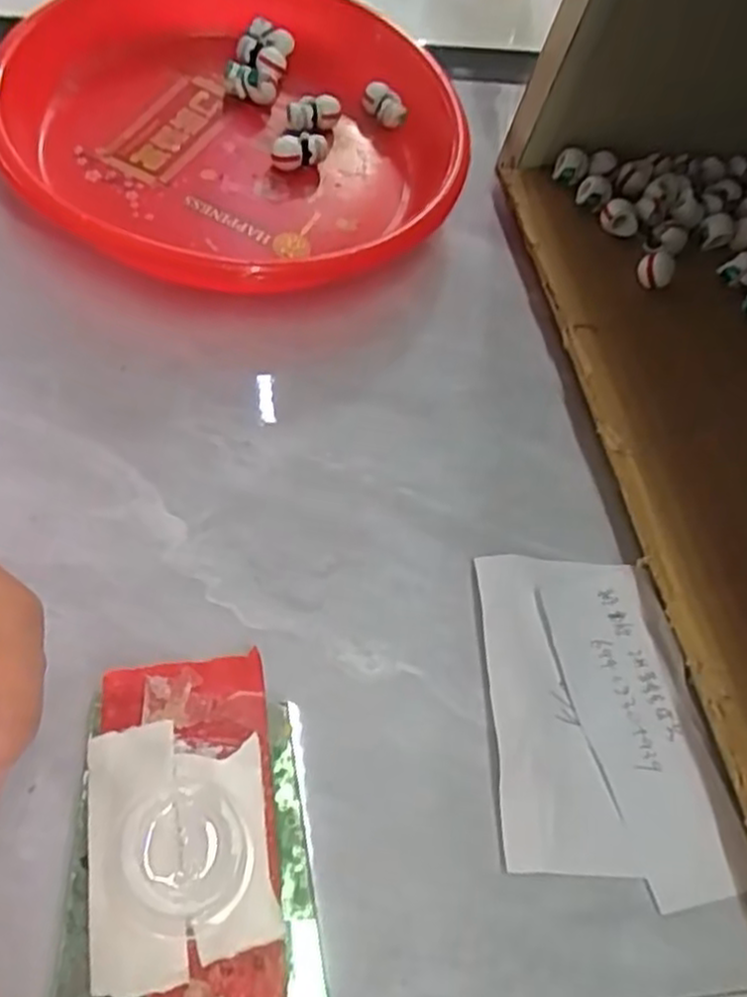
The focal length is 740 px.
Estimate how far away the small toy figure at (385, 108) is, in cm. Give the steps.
Endpoints: (365, 87), (403, 123)
Actual size ≈ 2.5 cm
Size in pixels = √((403 − 365)² + (123 − 87)²) = 52 px
Distance = focal length × actual size / size in pixels = 740 × 2.5 / 52 = 35.6 cm
